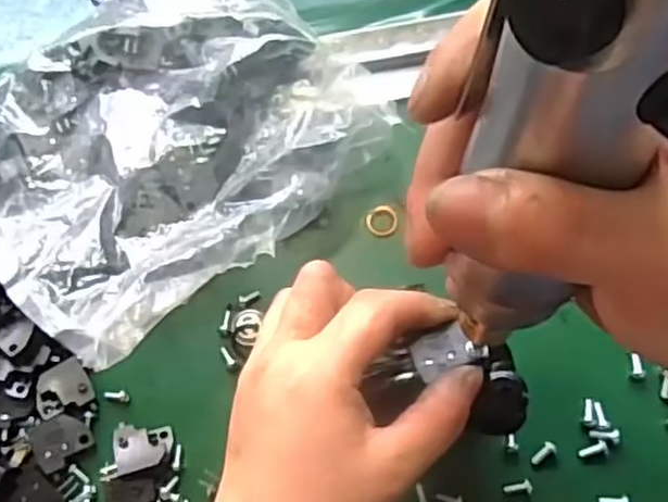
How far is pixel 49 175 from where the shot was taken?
0.366 m

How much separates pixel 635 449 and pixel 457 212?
234mm

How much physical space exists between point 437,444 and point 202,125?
18.3 centimetres

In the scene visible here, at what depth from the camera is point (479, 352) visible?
0.952ft

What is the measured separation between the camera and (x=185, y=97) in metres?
0.356

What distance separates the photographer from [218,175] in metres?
0.357

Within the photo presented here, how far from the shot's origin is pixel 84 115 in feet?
1.225

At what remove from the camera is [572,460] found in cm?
34.5

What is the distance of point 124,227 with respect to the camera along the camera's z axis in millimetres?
342

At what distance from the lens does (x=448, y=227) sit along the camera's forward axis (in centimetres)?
16.3

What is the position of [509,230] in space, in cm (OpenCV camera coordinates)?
(3.5, -0.4, 15.8)

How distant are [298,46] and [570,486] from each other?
0.240m

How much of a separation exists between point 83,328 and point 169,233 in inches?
2.69

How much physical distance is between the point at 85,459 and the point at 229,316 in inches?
3.90

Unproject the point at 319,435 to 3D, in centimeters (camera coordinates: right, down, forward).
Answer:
(-0.6, 6.5, 25.5)

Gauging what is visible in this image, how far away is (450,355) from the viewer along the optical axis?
0.956 ft

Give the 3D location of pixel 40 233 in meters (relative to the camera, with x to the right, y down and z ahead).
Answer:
(-0.141, -0.008, 0.343)

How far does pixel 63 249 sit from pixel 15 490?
0.119 m
